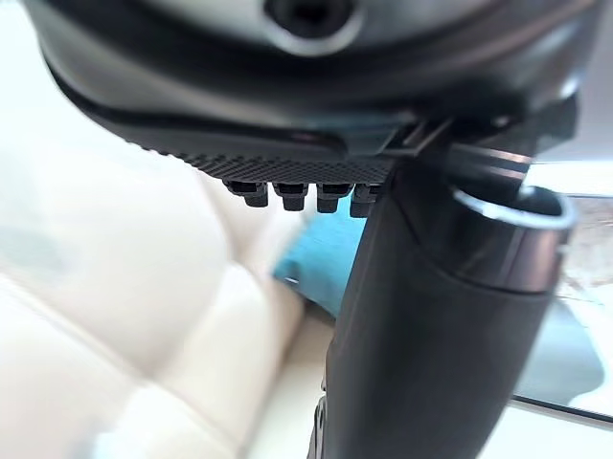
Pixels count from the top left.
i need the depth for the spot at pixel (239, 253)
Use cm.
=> The spot at pixel (239, 253) sits about 53.5 centimetres away.
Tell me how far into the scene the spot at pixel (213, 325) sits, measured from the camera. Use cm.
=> 50.7 centimetres or so.
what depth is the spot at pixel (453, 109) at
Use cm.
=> It's about 4.4 centimetres away.
